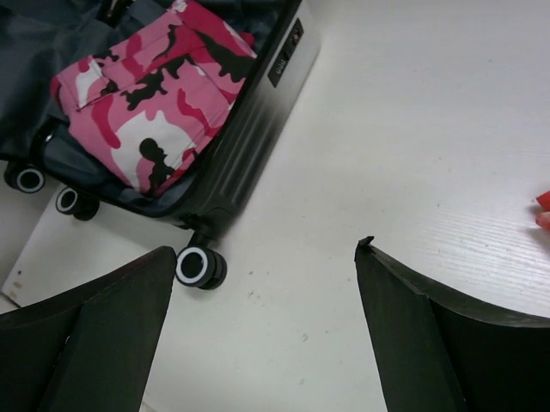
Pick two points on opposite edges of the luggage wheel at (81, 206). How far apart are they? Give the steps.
Real size ≈ 6.8 cm
Endpoints: (58, 196), (94, 213)
Size in pixels = √((94 − 58)² + (213 − 196)²) = 40 px
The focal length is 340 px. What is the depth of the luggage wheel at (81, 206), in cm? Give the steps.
Distance = focal length × real size ÷ size in pixels = 340 × 6.8 ÷ 40 = 57.8 cm
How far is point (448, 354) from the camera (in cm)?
7.0
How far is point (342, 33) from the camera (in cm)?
53.2
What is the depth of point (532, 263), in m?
0.32
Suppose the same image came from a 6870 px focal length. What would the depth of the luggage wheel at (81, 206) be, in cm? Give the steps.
Distance = focal length × real size ÷ size in pixels = 6870 × 6.8 ÷ 40 = 1167.9 cm
